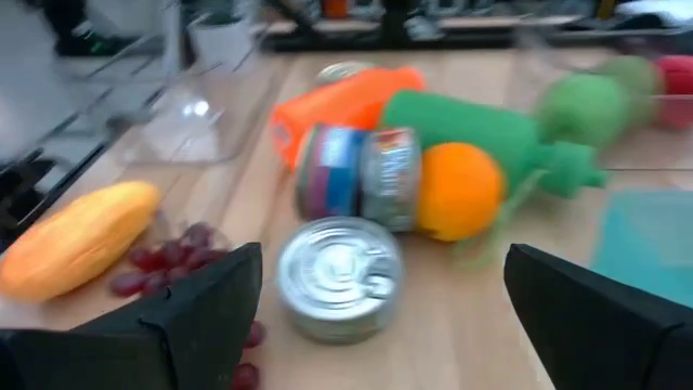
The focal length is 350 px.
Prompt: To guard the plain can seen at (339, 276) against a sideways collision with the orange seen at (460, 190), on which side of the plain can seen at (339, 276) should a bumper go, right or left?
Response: right

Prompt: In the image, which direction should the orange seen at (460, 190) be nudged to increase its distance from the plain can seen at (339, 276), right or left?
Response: right

